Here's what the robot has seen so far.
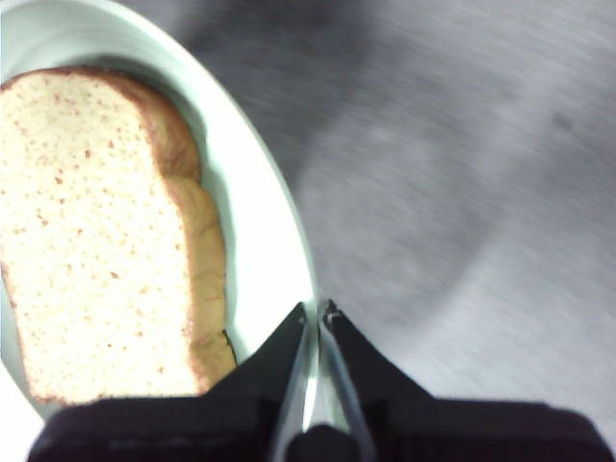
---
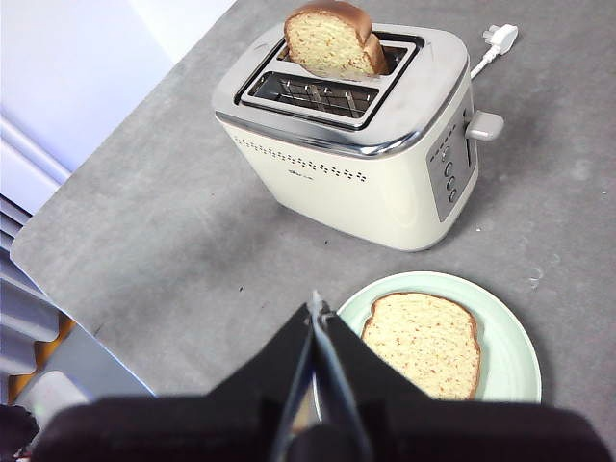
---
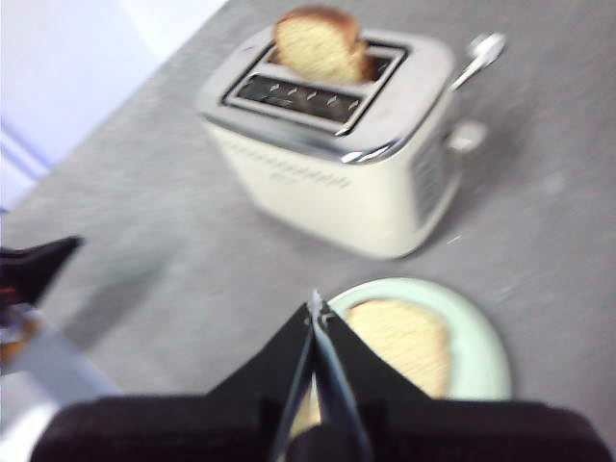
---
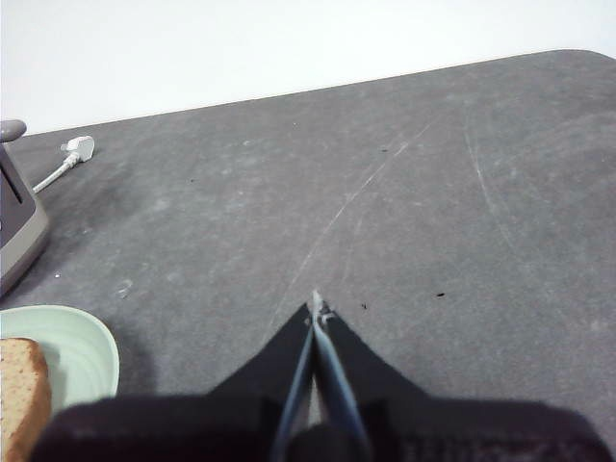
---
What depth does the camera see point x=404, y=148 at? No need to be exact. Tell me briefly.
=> Somewhere near 494 mm.
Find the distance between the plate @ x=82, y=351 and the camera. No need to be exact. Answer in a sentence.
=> I'd say 289 mm.
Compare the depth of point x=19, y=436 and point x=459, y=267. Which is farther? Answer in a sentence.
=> Point x=459, y=267 is farther.
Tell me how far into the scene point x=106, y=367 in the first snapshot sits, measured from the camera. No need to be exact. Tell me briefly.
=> Roughly 169 mm from the viewpoint.
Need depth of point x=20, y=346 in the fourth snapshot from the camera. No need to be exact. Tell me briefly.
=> Roughly 285 mm from the viewpoint.
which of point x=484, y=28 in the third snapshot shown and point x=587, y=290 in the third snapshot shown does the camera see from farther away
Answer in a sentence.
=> That would be point x=484, y=28 in the third snapshot shown.
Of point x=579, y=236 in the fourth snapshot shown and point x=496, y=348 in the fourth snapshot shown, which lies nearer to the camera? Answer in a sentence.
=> That's point x=496, y=348 in the fourth snapshot shown.
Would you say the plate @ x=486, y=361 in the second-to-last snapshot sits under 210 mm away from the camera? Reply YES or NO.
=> NO
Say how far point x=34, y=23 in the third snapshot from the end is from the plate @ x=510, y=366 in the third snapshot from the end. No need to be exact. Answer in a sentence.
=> That's roughly 1505 mm.
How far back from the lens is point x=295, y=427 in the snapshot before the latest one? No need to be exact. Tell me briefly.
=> Approximately 94 mm.
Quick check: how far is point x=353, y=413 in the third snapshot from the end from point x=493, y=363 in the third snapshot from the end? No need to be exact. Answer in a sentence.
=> I get 366 mm.
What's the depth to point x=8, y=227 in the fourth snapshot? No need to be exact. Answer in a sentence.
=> The camera is 360 mm from point x=8, y=227 in the fourth snapshot.
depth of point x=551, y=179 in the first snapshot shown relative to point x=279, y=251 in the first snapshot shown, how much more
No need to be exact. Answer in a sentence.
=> Point x=551, y=179 in the first snapshot shown sits 39 mm further back.
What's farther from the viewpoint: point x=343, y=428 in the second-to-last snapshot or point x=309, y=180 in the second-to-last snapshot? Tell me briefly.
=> point x=309, y=180 in the second-to-last snapshot
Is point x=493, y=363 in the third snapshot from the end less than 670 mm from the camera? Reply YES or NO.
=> YES
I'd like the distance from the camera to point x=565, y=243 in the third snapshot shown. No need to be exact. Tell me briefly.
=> 444 mm or so.
